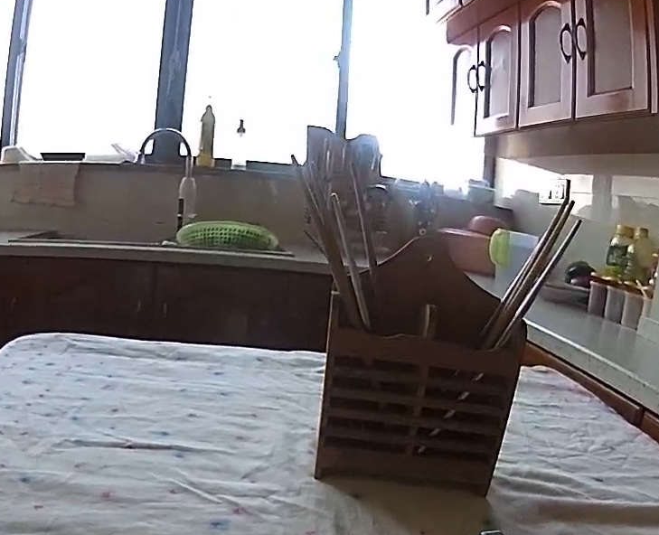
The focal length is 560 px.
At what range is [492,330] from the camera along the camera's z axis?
0.412 metres

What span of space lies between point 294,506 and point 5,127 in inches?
84.19

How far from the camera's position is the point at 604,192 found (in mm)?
1545

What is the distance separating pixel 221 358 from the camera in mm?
659

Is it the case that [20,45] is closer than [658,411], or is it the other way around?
[658,411]

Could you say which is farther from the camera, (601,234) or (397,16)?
(397,16)

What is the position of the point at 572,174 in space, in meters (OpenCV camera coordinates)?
(0.813, -0.334, 1.727)

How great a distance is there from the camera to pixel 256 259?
1.429 metres

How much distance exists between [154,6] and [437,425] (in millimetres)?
2138

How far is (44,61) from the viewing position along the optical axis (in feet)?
6.398

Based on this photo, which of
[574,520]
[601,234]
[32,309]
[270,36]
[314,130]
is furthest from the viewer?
[270,36]

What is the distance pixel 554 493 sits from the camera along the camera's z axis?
40.8 cm

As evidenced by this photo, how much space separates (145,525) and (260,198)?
66.90 inches

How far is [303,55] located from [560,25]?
3.619ft

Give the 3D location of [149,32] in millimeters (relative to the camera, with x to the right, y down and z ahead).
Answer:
(-662, -970, 2018)

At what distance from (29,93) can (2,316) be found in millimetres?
1105

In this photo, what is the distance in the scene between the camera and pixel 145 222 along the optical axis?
1866 millimetres

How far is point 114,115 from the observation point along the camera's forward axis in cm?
202.5

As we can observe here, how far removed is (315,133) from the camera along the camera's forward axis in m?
1.884

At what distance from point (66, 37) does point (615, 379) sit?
219.2 cm

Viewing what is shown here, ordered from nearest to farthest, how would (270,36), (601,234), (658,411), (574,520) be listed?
(574,520) < (658,411) < (601,234) < (270,36)

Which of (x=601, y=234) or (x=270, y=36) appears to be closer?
(x=601, y=234)

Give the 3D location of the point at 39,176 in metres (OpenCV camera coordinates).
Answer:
(-1.011, -0.364, 1.795)
